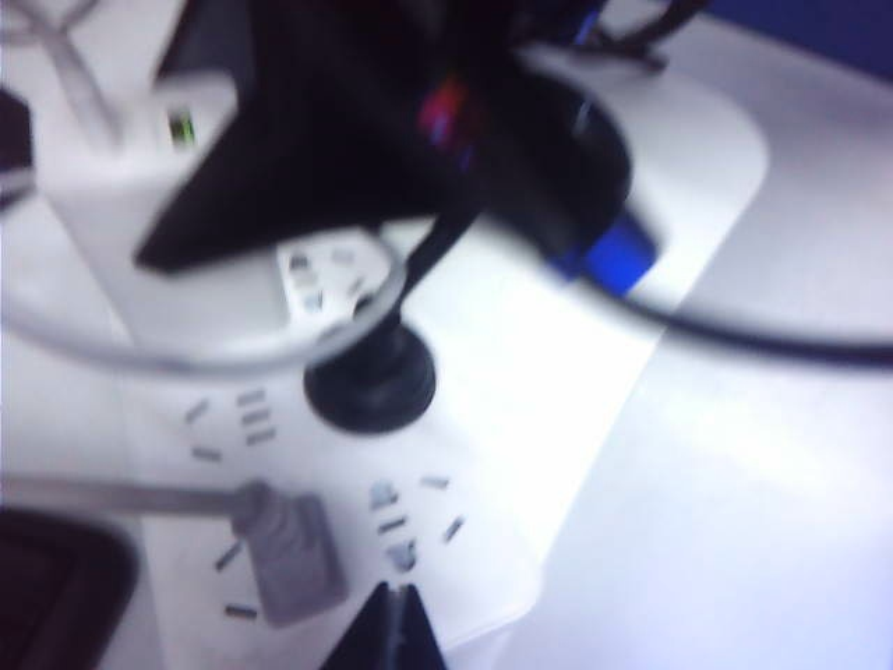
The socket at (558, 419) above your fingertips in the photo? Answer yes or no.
Yes.

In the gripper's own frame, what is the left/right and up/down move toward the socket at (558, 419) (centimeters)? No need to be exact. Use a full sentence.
To line the gripper up with the socket at (558, 419) in its own frame, it should move 4 cm to the right and 5 cm down.

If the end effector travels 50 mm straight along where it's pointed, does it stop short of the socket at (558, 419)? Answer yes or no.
yes

